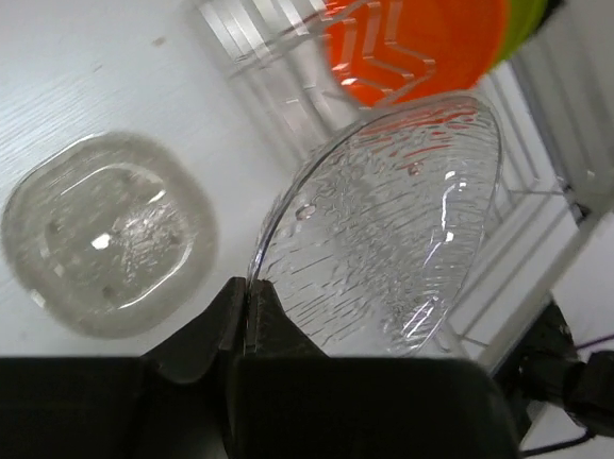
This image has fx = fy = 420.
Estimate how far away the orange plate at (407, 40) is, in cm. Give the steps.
Physical size ≈ 14.3 cm
Edges: (328, 44), (500, 44)
Size in pixels = 500 − 328 = 172 px
Distance = focal length × physical size / size in pixels = 420 × 14.3 / 172 = 34.9 cm
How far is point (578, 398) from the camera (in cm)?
44.7
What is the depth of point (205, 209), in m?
0.355
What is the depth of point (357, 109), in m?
0.421
